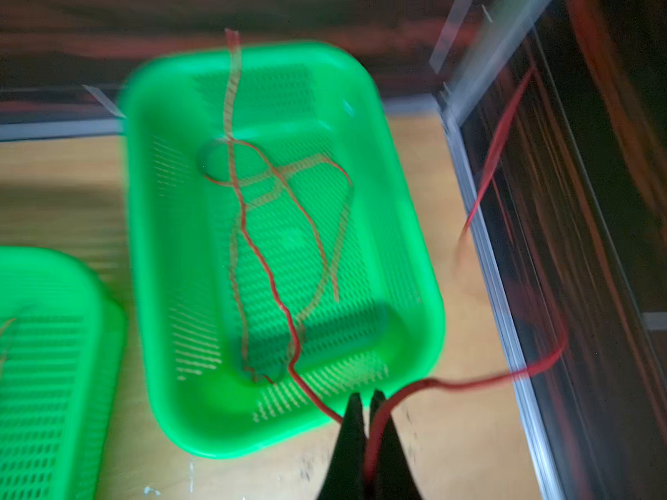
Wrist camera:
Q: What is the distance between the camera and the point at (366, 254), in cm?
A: Maybe 36.8 centimeters.
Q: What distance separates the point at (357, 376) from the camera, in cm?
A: It's roughly 28.1 centimeters from the lens.
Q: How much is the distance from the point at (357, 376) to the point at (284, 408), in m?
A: The distance is about 0.073 meters.
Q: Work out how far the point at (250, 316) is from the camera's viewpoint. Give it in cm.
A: It's roughly 34.8 centimeters from the lens.
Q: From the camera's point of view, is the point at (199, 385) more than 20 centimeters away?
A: yep
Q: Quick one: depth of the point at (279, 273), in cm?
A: The depth is 36.1 centimeters.
